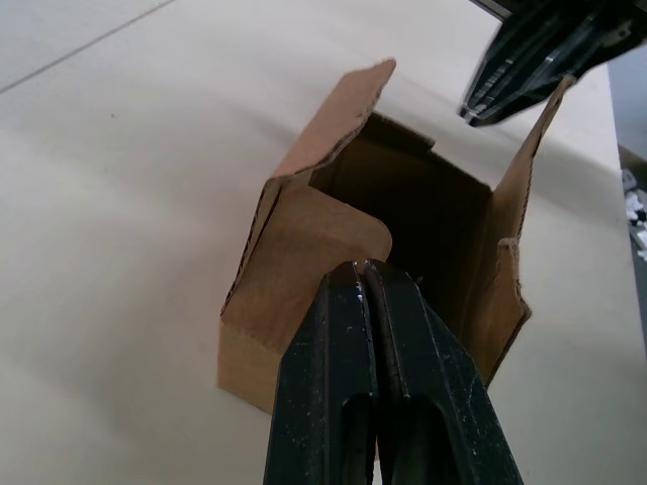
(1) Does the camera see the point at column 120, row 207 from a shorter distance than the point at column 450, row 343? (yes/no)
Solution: No
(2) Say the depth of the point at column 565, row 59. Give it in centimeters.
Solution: ~12.9 centimetres
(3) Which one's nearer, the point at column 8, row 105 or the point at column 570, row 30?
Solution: The point at column 570, row 30
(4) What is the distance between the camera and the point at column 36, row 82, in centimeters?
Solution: ~19.7 centimetres
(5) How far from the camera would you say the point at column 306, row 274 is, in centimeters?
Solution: ~10.4 centimetres
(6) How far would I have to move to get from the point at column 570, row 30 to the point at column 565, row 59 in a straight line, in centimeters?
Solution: ~0.8 centimetres
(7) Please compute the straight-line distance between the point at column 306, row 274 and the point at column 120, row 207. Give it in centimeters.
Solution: ~10.6 centimetres
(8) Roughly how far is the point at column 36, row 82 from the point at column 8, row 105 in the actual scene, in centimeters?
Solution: ~2.1 centimetres
